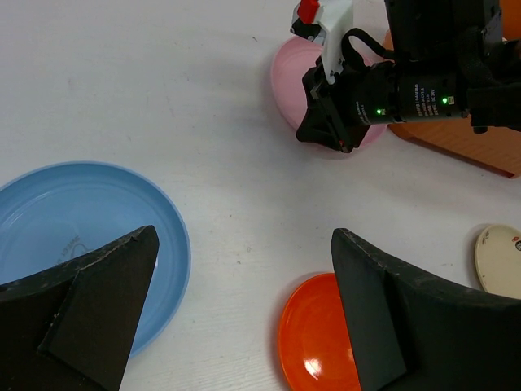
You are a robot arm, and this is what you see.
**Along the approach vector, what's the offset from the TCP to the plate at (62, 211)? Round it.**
About 4 in

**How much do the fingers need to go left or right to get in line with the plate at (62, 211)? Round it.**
7 in to the left

